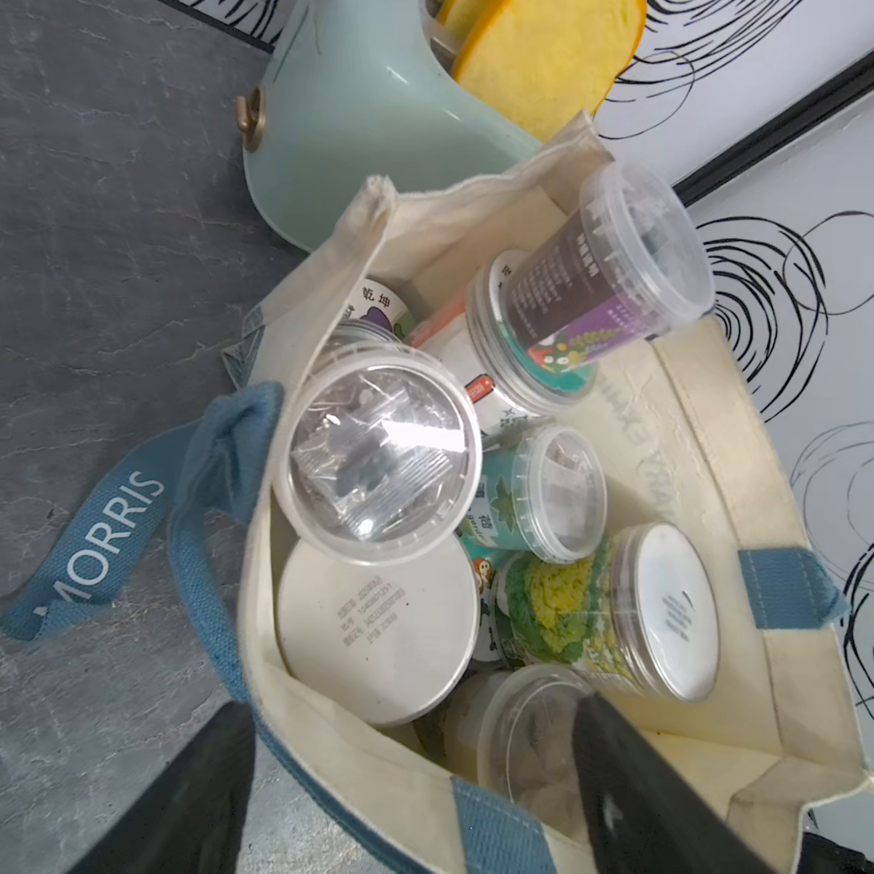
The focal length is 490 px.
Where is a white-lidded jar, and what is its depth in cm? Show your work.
Location: (380, 471)
Edges: (375, 564), (382, 344)
Span in pixels = √((382 - 375)² + (564 - 344)²) = 220 px
Actual span ≈ 6.7 cm
Distance from the camera = focal length · actual span / span in pixels = 490 · 6.7 / 220 = 14.9 cm
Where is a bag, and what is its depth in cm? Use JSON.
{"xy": [763, 744], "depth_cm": 24.5}
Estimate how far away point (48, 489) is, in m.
0.264
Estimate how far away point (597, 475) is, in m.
0.280
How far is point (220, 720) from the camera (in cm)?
8.5
